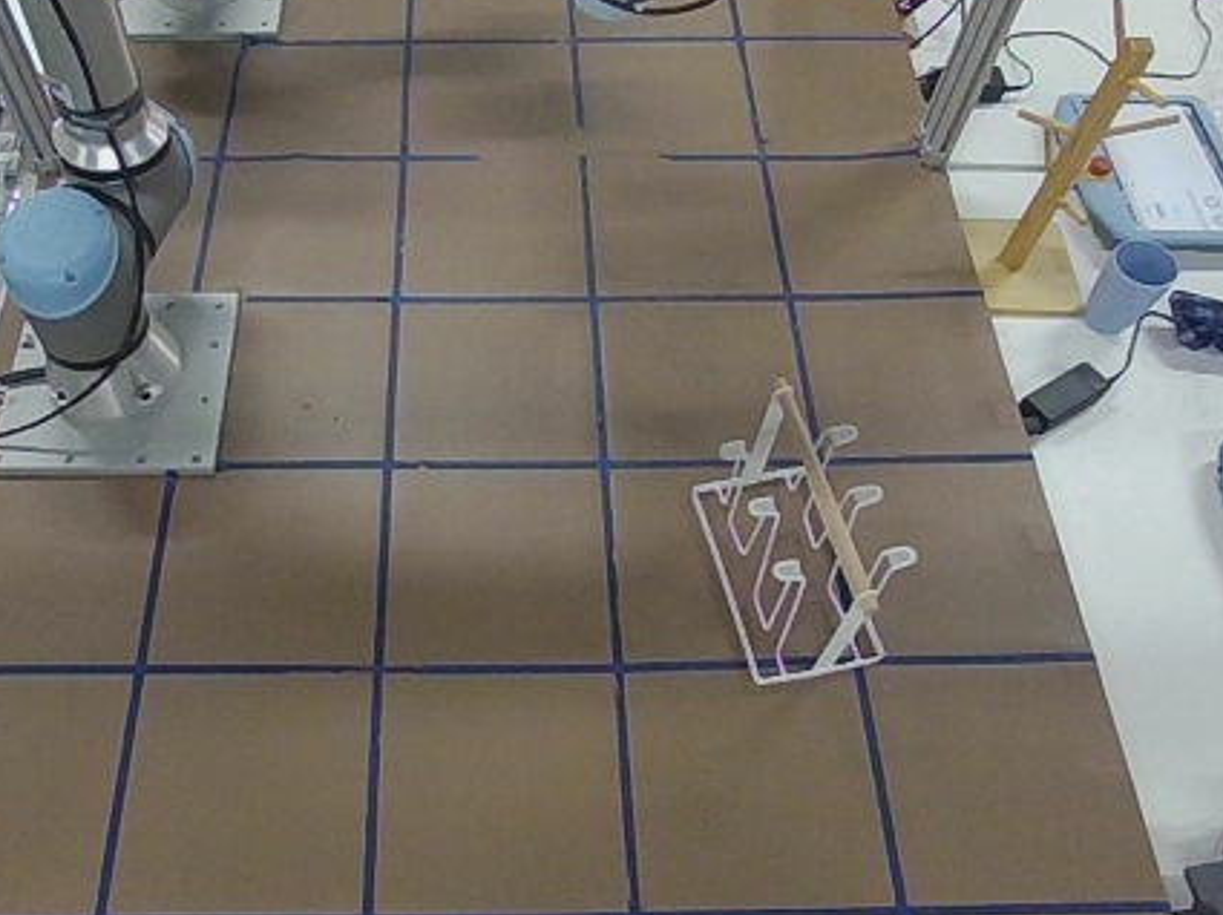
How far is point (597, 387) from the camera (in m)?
1.232
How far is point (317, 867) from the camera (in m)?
0.970
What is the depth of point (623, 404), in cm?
122.0
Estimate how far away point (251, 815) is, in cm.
99.3
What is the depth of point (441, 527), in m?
1.143
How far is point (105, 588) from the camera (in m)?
1.113
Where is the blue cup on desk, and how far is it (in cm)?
(1129, 283), 129.0 cm
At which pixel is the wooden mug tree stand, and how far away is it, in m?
(1025, 260), 1.391 m
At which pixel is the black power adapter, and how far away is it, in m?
(1040, 407), 1.277 m
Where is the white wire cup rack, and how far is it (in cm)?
(781, 527), 114.0 cm
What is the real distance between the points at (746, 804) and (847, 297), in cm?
64.6
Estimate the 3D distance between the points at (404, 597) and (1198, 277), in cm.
114.1
